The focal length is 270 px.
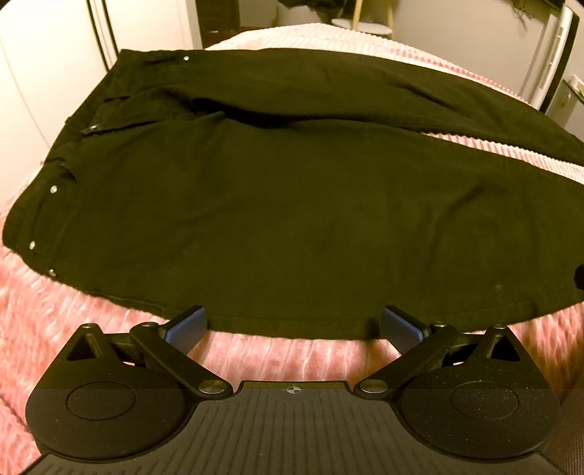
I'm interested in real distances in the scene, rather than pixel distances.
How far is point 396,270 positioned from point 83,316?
25.6 cm

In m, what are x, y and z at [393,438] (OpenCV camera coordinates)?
(0.021, 0.040, 0.043)

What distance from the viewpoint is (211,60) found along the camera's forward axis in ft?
1.19

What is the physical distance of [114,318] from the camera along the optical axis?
17.7cm

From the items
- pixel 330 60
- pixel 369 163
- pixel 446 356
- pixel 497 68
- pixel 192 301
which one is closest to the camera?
pixel 446 356

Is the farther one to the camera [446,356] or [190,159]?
[190,159]

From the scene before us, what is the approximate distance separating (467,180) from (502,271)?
104 millimetres

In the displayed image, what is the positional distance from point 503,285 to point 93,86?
4.568 feet

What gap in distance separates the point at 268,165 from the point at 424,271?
16.2cm

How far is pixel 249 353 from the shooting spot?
17.0 cm

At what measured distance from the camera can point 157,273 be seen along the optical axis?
190 millimetres

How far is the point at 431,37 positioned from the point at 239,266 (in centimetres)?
211.0

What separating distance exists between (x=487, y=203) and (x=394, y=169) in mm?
107

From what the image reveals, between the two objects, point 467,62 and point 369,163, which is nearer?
point 369,163

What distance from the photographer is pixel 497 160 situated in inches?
10.34

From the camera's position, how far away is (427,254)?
20.0cm

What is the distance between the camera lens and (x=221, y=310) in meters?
0.18

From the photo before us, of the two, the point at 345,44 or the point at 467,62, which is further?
the point at 467,62

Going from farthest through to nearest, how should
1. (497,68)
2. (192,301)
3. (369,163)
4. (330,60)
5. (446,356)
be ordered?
(497,68) > (330,60) > (369,163) > (192,301) > (446,356)

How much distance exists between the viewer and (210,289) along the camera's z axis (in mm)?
186

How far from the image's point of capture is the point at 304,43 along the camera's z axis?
0.45 metres

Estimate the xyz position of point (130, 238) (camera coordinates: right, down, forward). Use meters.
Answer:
(-0.138, -0.004, 0.203)

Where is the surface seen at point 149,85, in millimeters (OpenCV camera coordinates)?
(-221, -241, 328)
